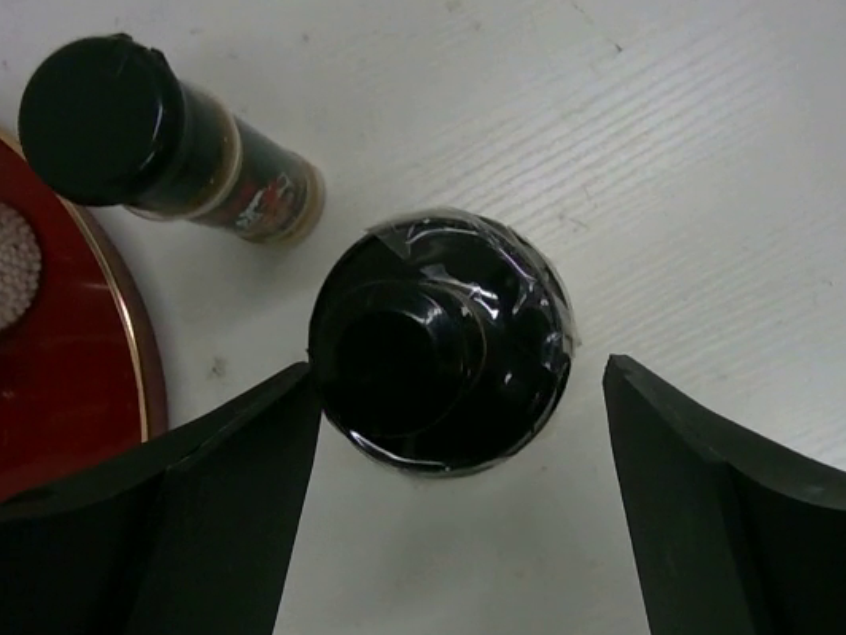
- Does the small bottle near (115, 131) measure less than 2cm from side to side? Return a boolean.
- False
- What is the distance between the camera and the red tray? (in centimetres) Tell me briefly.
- 24.9cm or so.
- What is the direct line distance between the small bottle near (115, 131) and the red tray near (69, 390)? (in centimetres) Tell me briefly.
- 15.4cm
